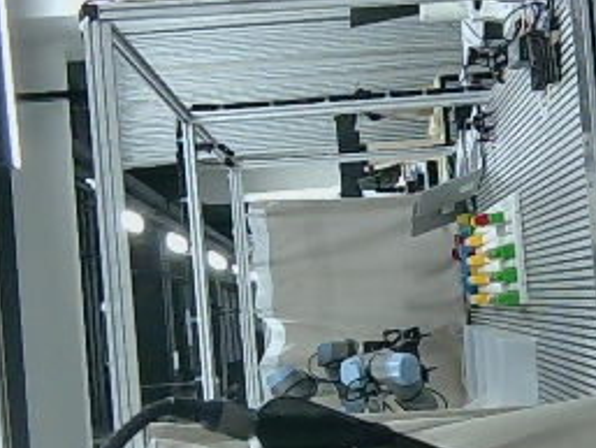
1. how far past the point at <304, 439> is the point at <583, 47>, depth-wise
1.71 m
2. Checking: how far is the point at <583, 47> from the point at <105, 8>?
0.94 m
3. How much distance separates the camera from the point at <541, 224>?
2.56 m
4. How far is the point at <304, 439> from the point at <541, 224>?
2.27 m
